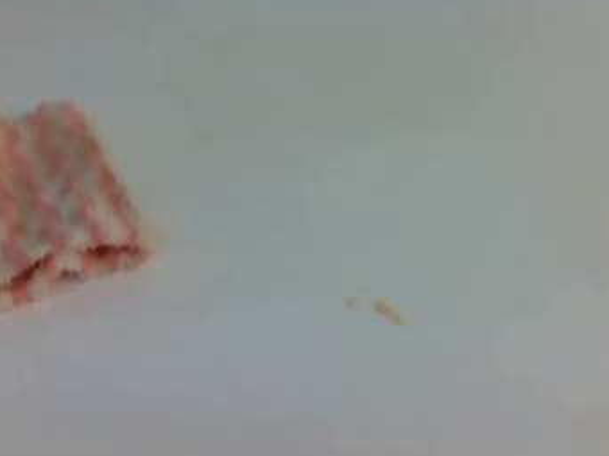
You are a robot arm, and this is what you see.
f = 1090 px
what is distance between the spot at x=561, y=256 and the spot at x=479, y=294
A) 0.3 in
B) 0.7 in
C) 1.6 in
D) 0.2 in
C)
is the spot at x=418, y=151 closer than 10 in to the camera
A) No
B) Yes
A)
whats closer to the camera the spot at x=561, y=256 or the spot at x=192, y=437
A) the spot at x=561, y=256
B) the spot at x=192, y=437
B)
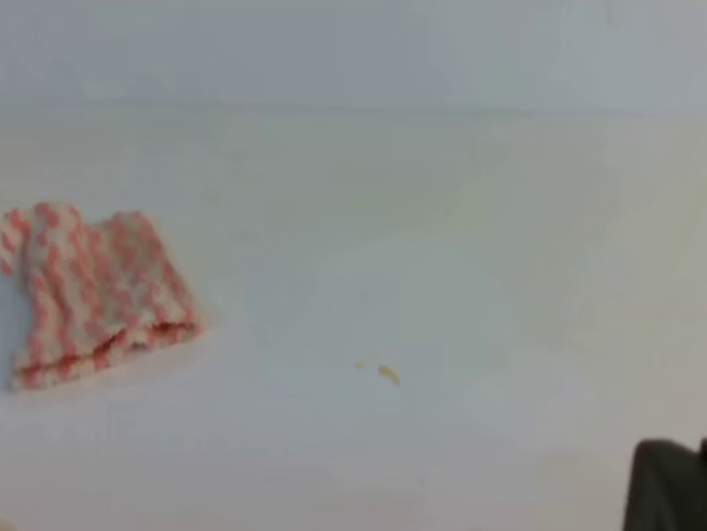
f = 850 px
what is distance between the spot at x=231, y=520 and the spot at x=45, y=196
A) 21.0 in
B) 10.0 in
B)
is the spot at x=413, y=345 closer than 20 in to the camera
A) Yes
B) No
A)
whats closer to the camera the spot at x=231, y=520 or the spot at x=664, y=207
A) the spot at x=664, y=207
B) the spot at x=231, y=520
B)
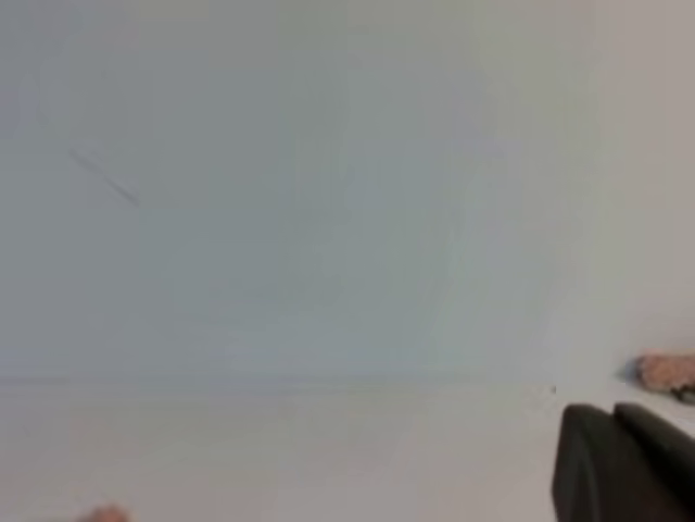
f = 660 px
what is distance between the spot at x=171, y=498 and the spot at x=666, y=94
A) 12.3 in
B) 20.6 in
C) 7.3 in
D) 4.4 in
B)
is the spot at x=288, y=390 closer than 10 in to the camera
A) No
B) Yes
A)
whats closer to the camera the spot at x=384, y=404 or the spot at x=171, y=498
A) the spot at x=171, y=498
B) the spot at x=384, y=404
A)
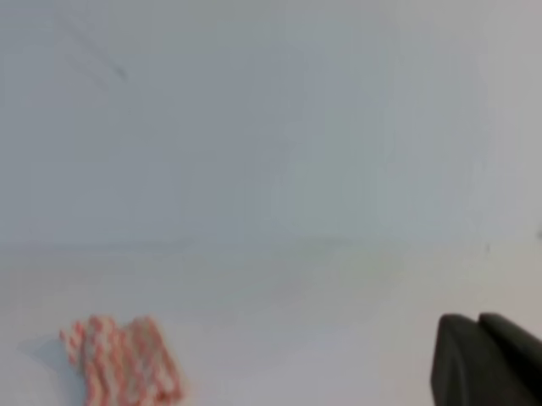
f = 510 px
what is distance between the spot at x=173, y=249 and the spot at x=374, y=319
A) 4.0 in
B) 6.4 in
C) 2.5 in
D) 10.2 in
D)
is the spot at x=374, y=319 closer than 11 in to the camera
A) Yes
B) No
B)
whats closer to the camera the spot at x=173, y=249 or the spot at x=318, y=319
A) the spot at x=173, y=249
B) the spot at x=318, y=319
B)
